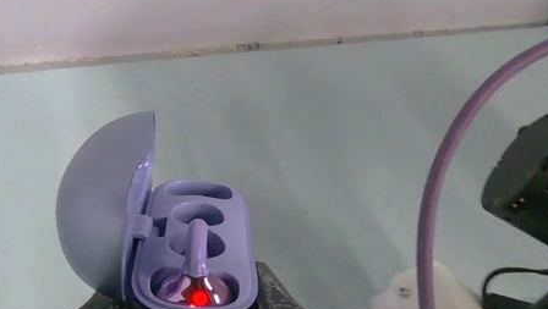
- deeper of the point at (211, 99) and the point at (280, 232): point at (211, 99)
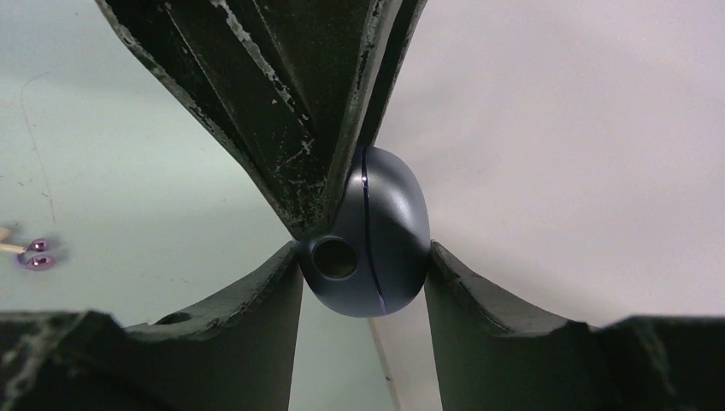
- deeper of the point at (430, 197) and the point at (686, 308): point at (430, 197)
